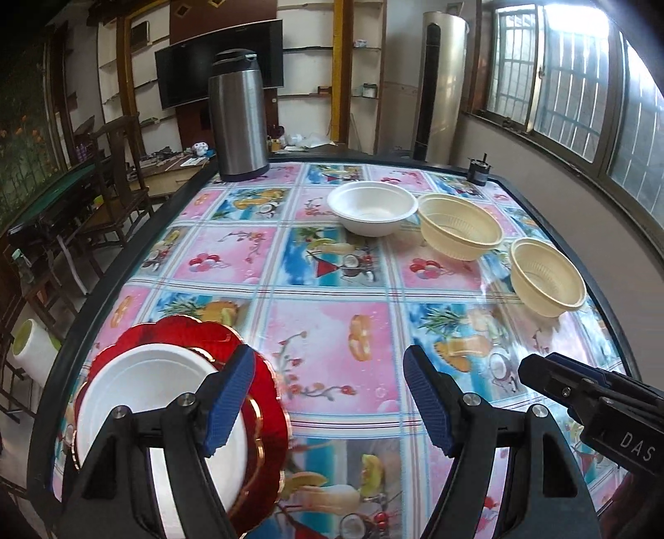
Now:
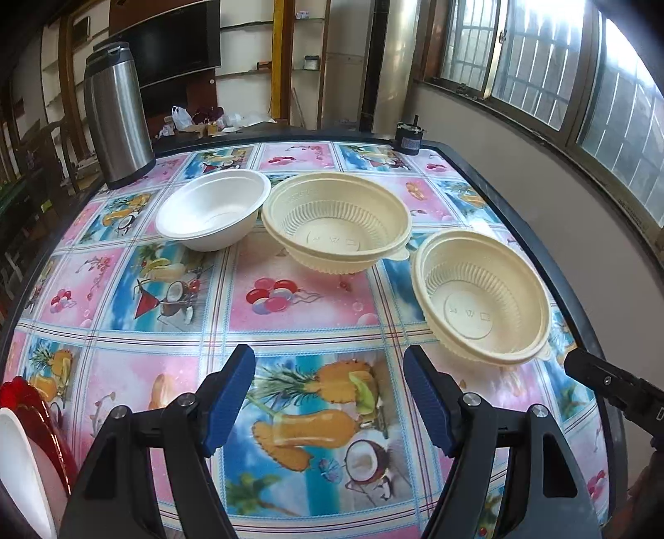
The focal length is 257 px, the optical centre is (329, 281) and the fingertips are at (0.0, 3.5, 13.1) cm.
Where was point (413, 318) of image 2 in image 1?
[507, 289]
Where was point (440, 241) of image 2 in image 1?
[520, 243]
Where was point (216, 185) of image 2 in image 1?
[363, 191]
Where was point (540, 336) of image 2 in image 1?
[581, 301]
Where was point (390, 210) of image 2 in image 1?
[487, 224]
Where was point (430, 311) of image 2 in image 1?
[526, 280]
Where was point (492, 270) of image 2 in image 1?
[549, 267]
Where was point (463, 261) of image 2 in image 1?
[531, 260]
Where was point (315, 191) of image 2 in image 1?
[437, 206]
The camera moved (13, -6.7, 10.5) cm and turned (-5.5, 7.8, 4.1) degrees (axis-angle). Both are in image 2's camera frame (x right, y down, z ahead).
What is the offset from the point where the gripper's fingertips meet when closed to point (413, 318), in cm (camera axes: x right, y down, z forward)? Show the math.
Same point in image 1: (507, 289)
Lens distortion: large, but it mostly cancels out here
Without the rotation = (507, 289) rotated by (5.5, -7.8, -4.1) degrees = (459, 254)
Parallax in y = 254 − 318 = -64 px
Pixels from centre = 254 − 281 = -27 px
Depth = (focal length × move down − pixels from centre × move ahead) ÷ parallax = (257 × (-6.7) − (-27) × 10.5) ÷ (-64) = (-1721.9 − (-283.5)) ÷ (-64) = -1438.4 ÷ (-64) = 22.5 cm
Right of the camera ≈ 7.7 cm
Down from the camera ≈ 3.4 cm
From the fingertips = (right, down, depth) − fingertips = (7.7, 3.4, 22.5) − (0.0, 3.5, 13.1) = (7.7, -0.1, 9.4) cm
Would closing now pinch that exact spot? no
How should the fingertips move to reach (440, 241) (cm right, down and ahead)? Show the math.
Same point in image 1: (520, 243)
Lens distortion: too large to triangulate
Estimated depth ≈ 22.6 cm
Right of the camera ≈ 10.6 cm
Down from the camera ≈ -3.8 cm
From the fingertips = (right, down, depth) − fingertips = (10.6, -3.8, 22.6) − (0.0, 3.5, 13.1) = (10.6, -7.3, 9.5) cm
Would closing now pinch that exact spot? no
